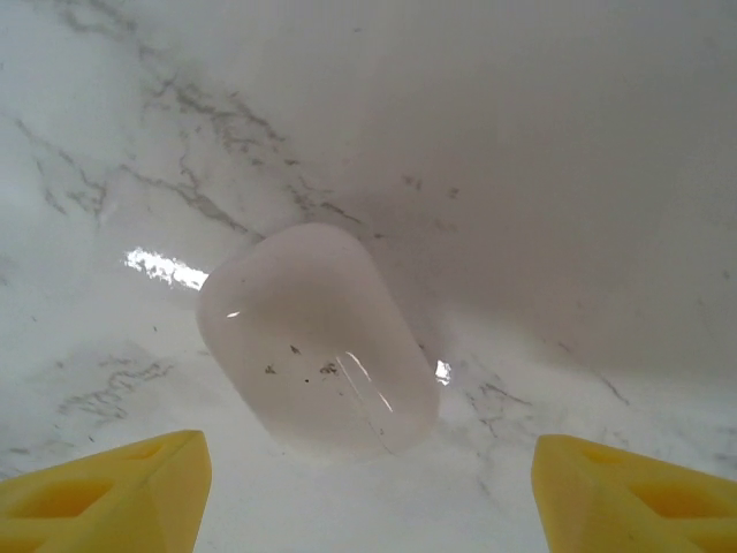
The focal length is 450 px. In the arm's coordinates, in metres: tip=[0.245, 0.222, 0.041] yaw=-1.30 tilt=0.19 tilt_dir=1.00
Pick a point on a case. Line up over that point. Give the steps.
Case: at (317, 341)
Where the gripper would land: (388, 378)
Error right in the image ≈ -0.014 m
Error up in the image ≈ 0.020 m
Image right, in the arm's axes = (cos(yaw), sin(yaw)) = (cos(-1.30), sin(-1.30)) = (0.267, -0.964)
Image up, in the arm's axes = (-sin(yaw), cos(yaw)) = (0.964, 0.267)
Move = error right × image right + error up × image up = -0.014 × (0.267, -0.964) + 0.020 × (0.964, 0.267) = (0.016, 0.019) m
New position = tip + move = (0.245, 0.222) + (0.016, 0.019) = (0.261, 0.241) m
Length of the move = √(0.016² + 0.019²) = 0.025 m
Lined up to begin with (within 0.02 m)? 0.025 ≥ 0.02, so no
